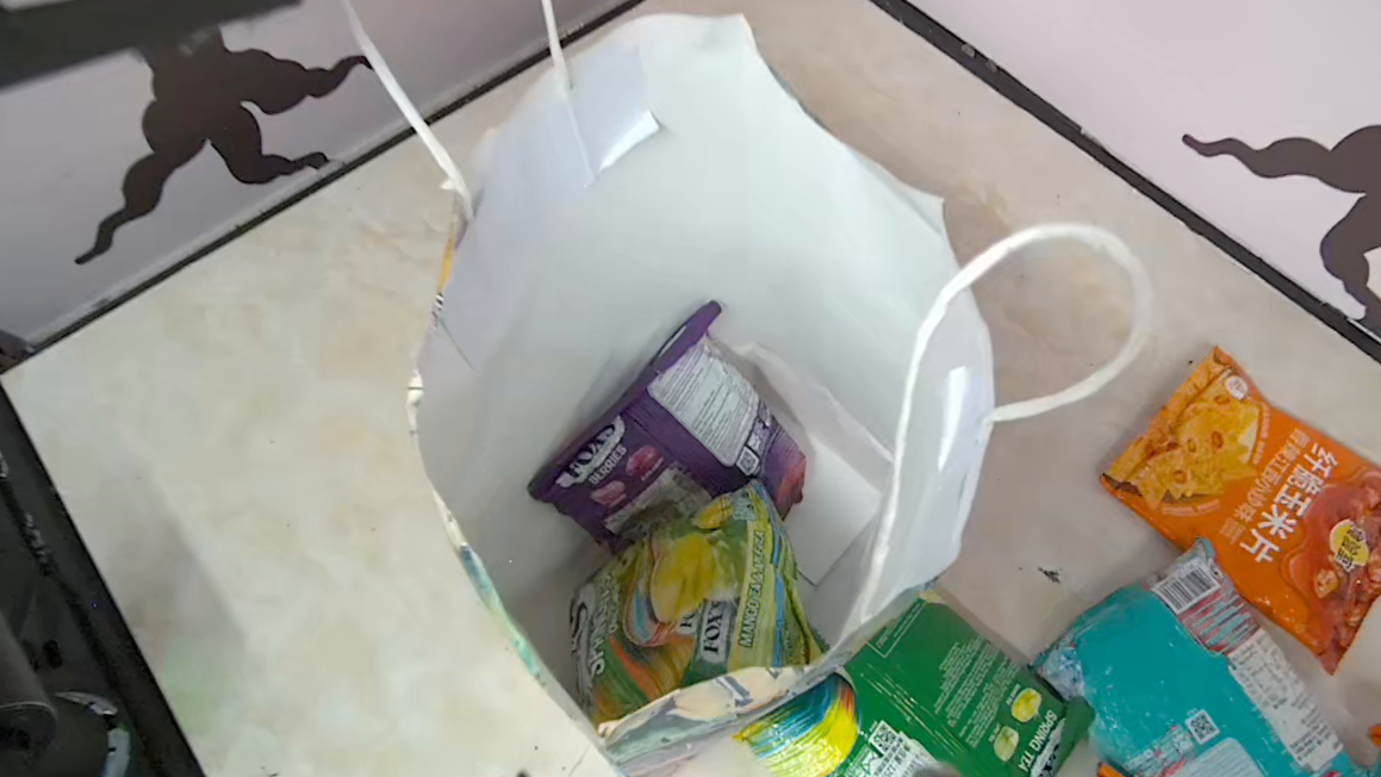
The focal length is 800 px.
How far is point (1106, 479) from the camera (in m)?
0.501
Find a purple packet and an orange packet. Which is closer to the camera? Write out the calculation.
Purple packet: at (688, 441), depth ≈ 41.9 cm
Orange packet: at (1227, 471), depth ≈ 49.6 cm
Comparison: 41.9 < 49.6
Answer: purple packet
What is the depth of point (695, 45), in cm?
29.8
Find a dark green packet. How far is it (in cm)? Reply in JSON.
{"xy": [933, 700], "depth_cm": 40.9}
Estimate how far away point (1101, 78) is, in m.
0.651
